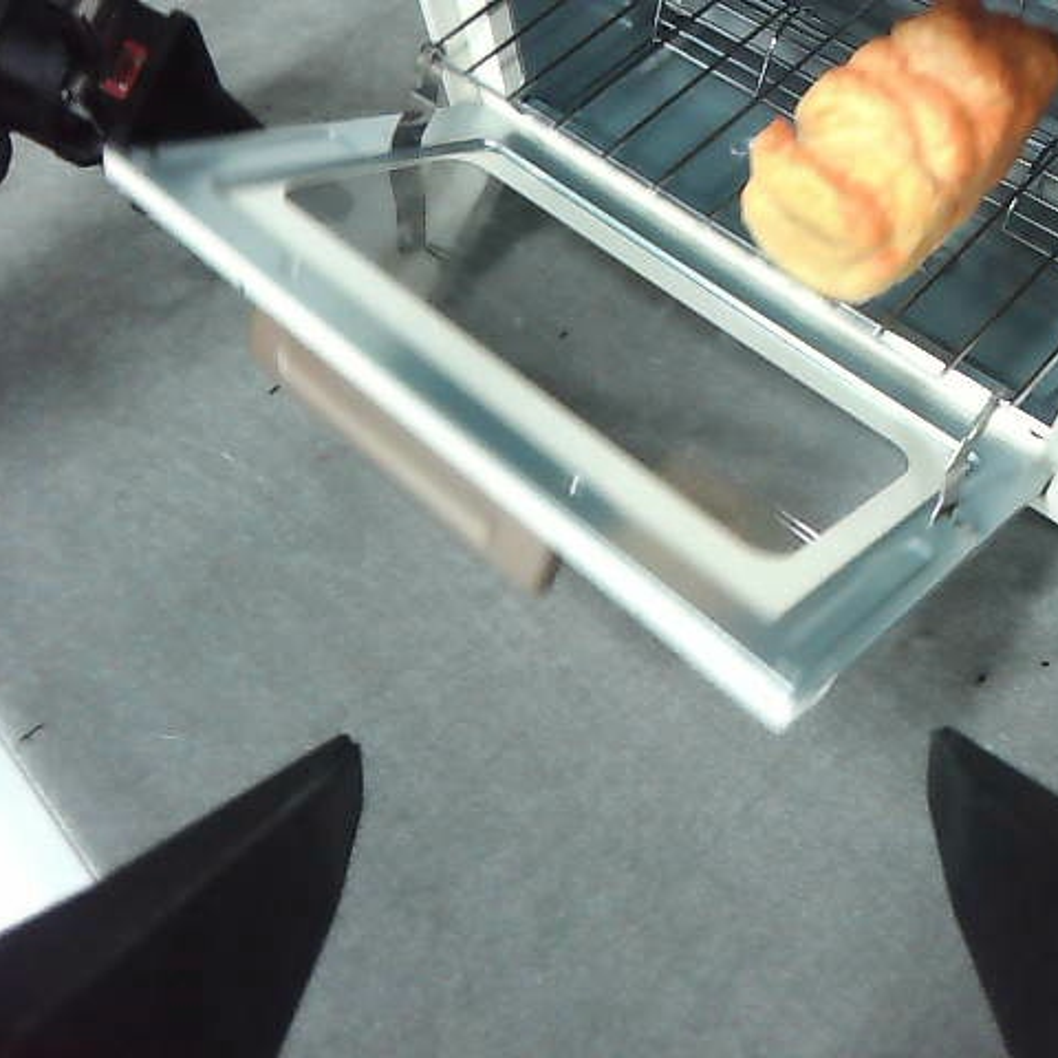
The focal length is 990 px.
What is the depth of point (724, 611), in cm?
25.1
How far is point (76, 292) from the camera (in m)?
0.461
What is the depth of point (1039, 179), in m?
0.430
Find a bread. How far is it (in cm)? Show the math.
Pixel: (902, 146)
Edge pixels: (837, 66), (972, 211)
Size in pixels = sqrt((972 - 837)^2 + (211 - 66)^2) = 198 px
True size: about 6.0 cm
Depth = focal length * true size / size in pixels = 990 * 6.0 / 198 = 30.0 cm
